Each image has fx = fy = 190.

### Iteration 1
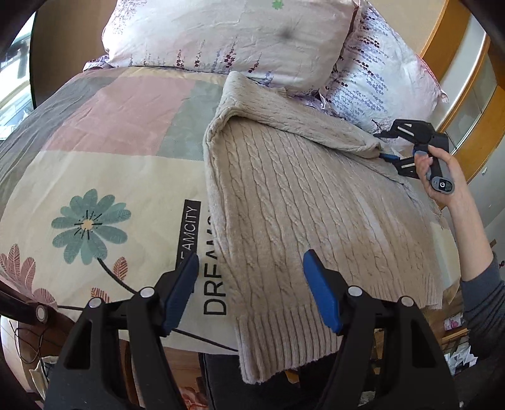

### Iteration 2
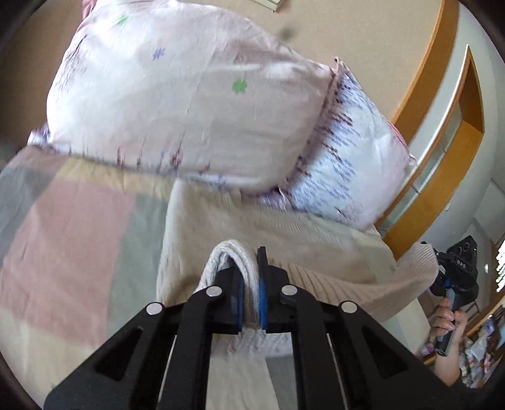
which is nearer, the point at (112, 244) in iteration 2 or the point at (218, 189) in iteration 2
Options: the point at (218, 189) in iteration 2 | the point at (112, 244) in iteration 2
the point at (112, 244) in iteration 2
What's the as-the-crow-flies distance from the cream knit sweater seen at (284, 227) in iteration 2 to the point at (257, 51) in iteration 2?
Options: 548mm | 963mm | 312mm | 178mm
312mm
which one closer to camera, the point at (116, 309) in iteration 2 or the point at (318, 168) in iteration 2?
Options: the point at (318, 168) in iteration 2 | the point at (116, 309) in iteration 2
the point at (116, 309) in iteration 2
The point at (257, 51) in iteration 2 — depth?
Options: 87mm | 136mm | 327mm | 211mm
211mm
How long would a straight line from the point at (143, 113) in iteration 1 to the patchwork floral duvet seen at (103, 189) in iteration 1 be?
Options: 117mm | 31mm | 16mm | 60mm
117mm
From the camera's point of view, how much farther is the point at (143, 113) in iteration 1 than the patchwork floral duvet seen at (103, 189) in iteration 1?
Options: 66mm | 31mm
66mm
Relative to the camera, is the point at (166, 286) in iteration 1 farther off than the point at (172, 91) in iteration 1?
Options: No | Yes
No
